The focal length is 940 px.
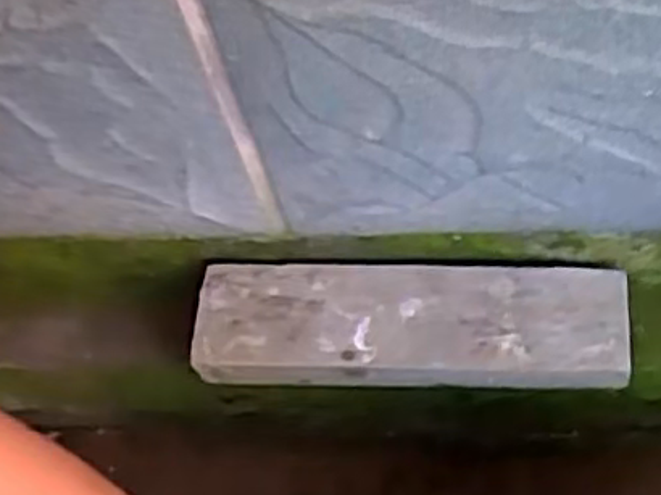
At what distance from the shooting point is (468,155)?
18.54 inches

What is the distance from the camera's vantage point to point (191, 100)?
1.570ft

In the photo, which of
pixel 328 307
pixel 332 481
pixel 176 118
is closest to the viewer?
pixel 176 118

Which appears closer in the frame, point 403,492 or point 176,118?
point 176,118

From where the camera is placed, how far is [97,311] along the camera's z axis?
62.3 centimetres

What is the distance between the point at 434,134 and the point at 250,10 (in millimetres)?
107

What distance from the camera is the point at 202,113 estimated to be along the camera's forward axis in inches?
19.10

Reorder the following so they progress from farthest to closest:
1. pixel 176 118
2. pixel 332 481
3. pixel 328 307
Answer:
pixel 332 481 → pixel 328 307 → pixel 176 118

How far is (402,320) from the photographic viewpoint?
53.2cm

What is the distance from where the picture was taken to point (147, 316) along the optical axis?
0.615 metres

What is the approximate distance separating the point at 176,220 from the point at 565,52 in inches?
9.95

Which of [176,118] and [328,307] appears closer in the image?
[176,118]

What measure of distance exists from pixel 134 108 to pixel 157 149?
30mm

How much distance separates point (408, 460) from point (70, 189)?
258mm

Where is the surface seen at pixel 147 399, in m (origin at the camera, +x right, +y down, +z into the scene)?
(-0.111, 0.093, 0.633)

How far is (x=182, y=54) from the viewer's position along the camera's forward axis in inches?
17.94

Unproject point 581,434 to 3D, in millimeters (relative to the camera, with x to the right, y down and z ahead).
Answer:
(155, 116, 583)

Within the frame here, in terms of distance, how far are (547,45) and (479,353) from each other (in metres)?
0.182

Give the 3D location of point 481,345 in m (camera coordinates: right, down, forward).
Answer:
(0.082, 0.053, 0.512)

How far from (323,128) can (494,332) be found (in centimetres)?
14.4

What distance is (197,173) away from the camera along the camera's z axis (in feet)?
1.719

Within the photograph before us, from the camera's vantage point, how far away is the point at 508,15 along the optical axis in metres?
0.396
